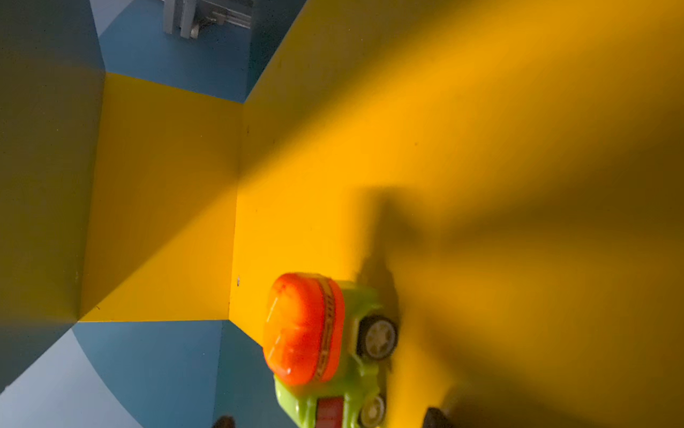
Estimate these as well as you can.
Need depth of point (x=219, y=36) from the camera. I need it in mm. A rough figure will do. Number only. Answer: 456
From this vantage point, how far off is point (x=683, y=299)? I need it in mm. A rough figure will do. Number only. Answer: 57
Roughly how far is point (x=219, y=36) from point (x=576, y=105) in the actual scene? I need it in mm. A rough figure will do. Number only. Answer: 472
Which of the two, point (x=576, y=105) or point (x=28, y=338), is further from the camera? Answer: point (x=28, y=338)
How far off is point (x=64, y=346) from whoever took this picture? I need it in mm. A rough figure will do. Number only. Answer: 382
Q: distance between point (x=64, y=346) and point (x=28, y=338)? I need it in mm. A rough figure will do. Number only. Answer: 296
